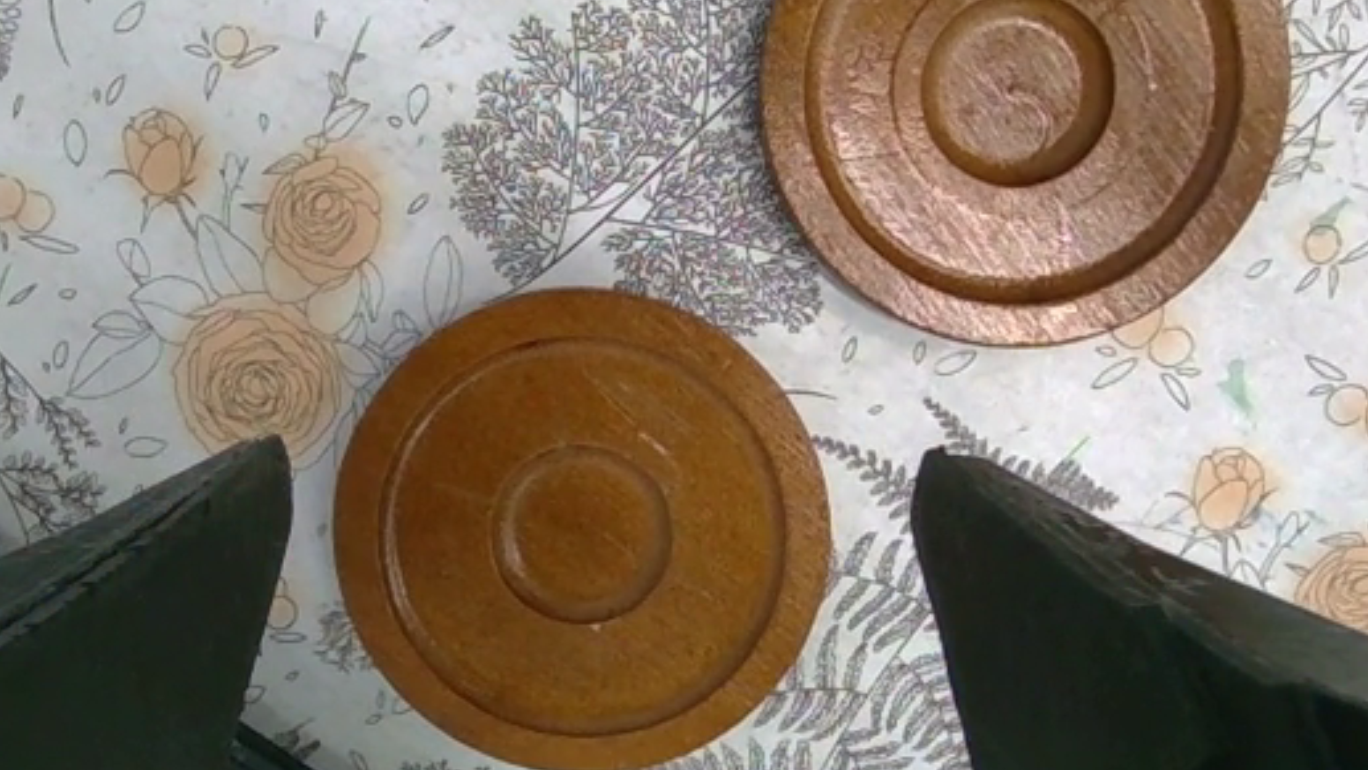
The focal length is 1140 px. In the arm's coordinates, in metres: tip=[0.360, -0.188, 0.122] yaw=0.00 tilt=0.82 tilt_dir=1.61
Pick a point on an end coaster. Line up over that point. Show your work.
End coaster: pixel (583, 501)
Spot straight below the gripper: (624, 400)
Gap right in the image ≈ -0.009 m
Gap up in the image ≈ -0.023 m
Image right, in the arm's axes = (cos(yaw), sin(yaw)) = (cos(0.00), sin(0.00)) = (1.000, 0.000)
Image up, in the arm's axes = (-sin(yaw), cos(yaw)) = (0.000, 1.000)
Move = gap right · image right + gap up · image up = -0.009 · (1.000, 0.000) + (-0.023) · (0.000, 1.000) = (-0.009, -0.023) m
New position = tip + move = (0.360, -0.188) + (-0.009, -0.023) = (0.351, -0.211) m
Distance to move = √((-0.009)² + (-0.023)²) = 0.025 m
Lined up before the move (within 0.02 m)? 0.025 ≥ 0.02, so no
